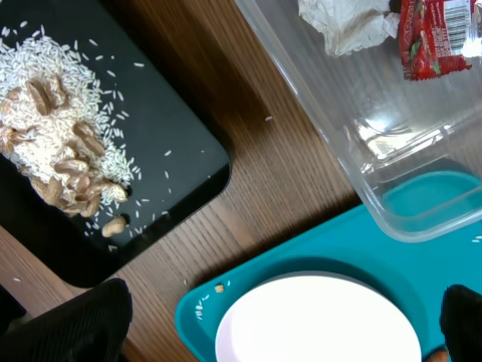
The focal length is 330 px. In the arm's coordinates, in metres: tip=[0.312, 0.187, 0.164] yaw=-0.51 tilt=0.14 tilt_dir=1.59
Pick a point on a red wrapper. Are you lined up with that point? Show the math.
Red wrapper: pixel (434, 28)
Where the gripper would land: (302, 153)
Offset right in the picture ≈ 0.078 m
Offset up in the picture ≈ 0.087 m
Picture right, in the arm's axes = (cos(yaw), sin(yaw)) = (cos(-0.51), sin(-0.51)) = (0.873, -0.488)
Picture up, in the arm's axes = (-sin(yaw), cos(yaw)) = (0.488, 0.873)
Move = offset right × picture right + offset up × picture up = 0.078 × (0.873, -0.488) + 0.087 × (0.488, 0.873) = (0.111, 0.038) m
Target = tip + move = (0.312, 0.187) + (0.111, 0.038) = (0.423, 0.225) m
Distance to move = √(0.111² + 0.038²) = 0.117 m
Lined up (within 0.02 m)? 0.117 ≥ 0.02, so no
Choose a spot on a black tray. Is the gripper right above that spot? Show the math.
Black tray: pixel (162, 127)
Where the gripper would land: (302, 153)
Offset right in the picture ≈ -0.111 m
Offset up in the picture ≈ 0.018 m
Picture right, in the arm's axes = (cos(yaw), sin(yaw)) = (cos(-0.51), sin(-0.51)) = (0.873, -0.488)
Picture up, in the arm's axes = (-sin(yaw), cos(yaw)) = (0.488, 0.873)
Move = offset right × picture right + offset up × picture up = -0.111 × (0.873, -0.488) + 0.018 × (0.488, 0.873) = (-0.088, 0.070) m
Target = tip + move = (0.312, 0.187) + (-0.088, 0.070) = (0.224, 0.257) m
Distance to move = √((-0.088)² + 0.070²) = 0.112 m
Lined up (within 0.02 m)? 0.112 ≥ 0.02, so no
